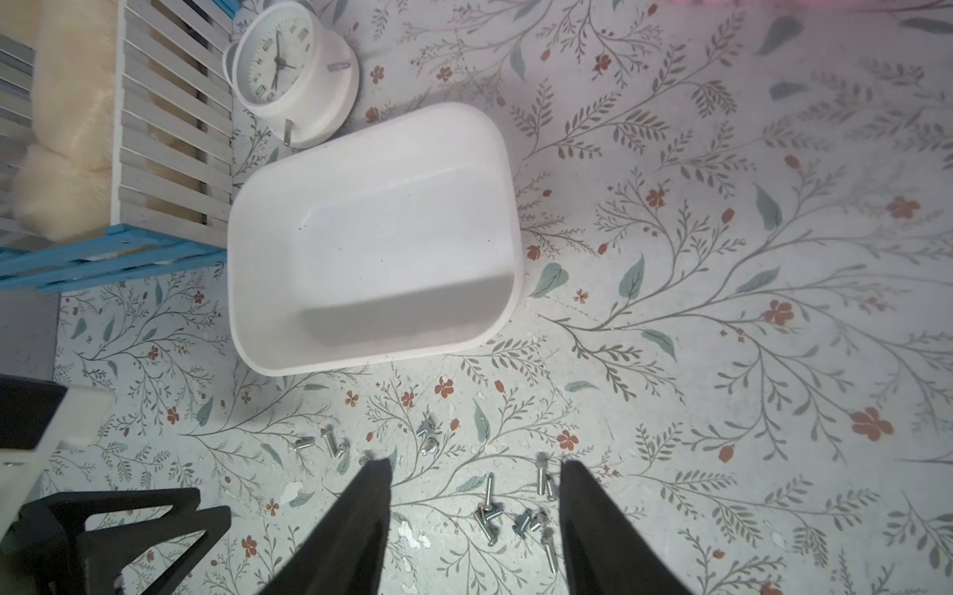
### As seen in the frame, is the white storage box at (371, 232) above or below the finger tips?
Above

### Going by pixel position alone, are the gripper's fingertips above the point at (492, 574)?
Yes

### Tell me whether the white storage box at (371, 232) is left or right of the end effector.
Left

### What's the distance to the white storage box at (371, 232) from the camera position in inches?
12.5 inches

